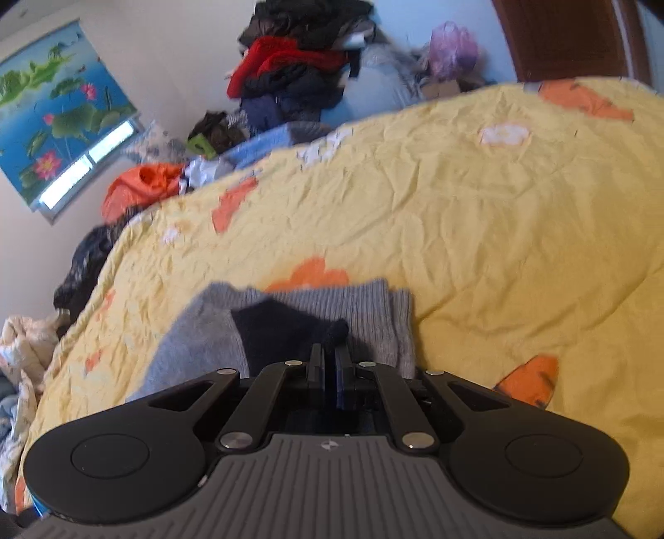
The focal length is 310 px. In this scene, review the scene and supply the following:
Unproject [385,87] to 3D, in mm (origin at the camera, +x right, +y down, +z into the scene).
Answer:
(286, -968, 1340)

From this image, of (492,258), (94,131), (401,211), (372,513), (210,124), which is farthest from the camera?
(210,124)

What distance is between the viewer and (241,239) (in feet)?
1.379

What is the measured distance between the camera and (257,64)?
1.267 meters

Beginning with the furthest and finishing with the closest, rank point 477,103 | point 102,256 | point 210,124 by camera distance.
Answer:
point 210,124 > point 102,256 > point 477,103

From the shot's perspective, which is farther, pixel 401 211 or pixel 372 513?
pixel 401 211

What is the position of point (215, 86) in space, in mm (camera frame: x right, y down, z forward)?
(-968, -1621, 2126)

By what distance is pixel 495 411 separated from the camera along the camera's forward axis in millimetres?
63

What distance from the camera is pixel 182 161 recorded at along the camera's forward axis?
2.014 meters

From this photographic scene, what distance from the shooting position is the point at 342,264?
0.276 m

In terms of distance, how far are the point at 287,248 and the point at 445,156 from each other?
0.206 meters

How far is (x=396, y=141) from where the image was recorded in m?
0.382

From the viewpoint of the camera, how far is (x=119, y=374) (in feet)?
1.146

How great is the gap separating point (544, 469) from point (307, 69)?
5.389 ft

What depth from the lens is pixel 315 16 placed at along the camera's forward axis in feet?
4.101

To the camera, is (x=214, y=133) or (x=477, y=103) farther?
(x=214, y=133)

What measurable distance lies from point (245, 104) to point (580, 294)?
1.706 m

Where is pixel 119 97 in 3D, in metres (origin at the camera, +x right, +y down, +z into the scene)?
(-1.742, -1.495, 1.784)

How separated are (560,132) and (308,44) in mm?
1513

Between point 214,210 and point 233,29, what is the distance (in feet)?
7.014

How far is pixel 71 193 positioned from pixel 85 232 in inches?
12.76

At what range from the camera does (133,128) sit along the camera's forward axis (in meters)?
1.956

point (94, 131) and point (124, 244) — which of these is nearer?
point (124, 244)
